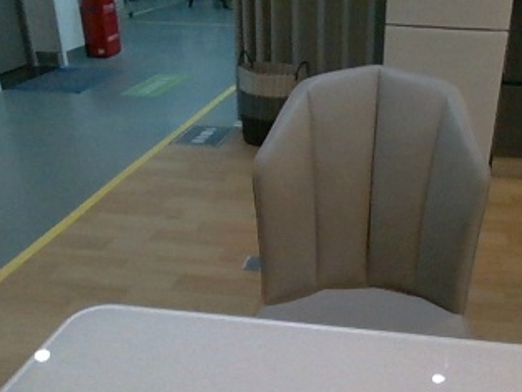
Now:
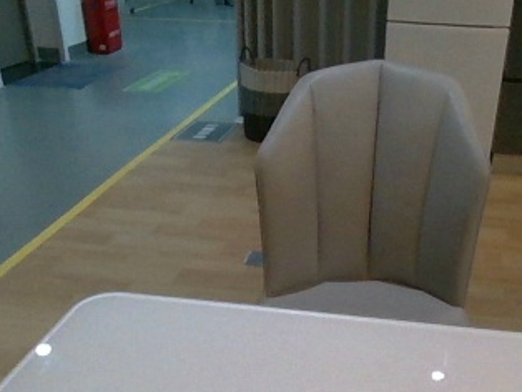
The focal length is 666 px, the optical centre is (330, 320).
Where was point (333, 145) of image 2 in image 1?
[331, 151]
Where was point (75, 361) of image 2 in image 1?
[71, 374]
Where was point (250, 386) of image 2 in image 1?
out of view
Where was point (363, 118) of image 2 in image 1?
[361, 124]
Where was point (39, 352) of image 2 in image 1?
[31, 367]
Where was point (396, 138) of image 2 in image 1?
[395, 144]
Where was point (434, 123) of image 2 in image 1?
[433, 129]
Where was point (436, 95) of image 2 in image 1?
[435, 101]
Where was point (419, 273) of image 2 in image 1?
[419, 279]
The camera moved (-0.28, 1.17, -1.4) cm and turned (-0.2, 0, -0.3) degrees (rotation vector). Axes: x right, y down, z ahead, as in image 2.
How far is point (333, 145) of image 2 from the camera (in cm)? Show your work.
Match in image 1: (331, 151)
Lens distortion: small
Without the rotation = (331, 151) rotated by (0.2, 0, 0.3) degrees = (332, 149)
Shift in y = 149 − 145 = 4 px, too small to triangulate
Depth ≈ 128.0 cm
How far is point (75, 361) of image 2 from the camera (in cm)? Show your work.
Match in image 1: (71, 374)
Lens distortion: small
Without the rotation = (71, 374) rotated by (0.2, 0, 0.3) degrees = (71, 370)
Shift in y = 370 − 361 = 9 px, too small to triangulate
Depth ≈ 74.2 cm
